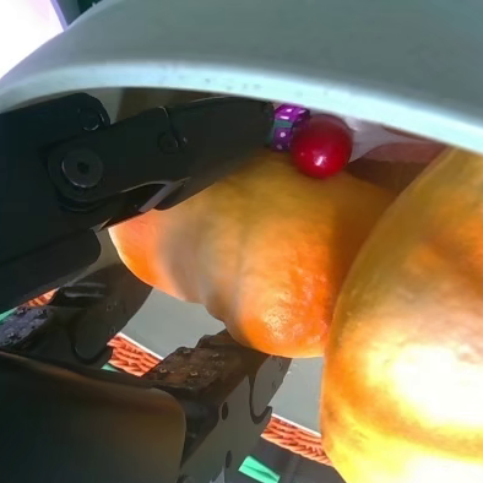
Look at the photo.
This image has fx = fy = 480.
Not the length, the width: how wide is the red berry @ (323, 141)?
1.3 cm
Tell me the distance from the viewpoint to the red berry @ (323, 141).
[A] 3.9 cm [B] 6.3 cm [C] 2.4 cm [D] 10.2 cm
D
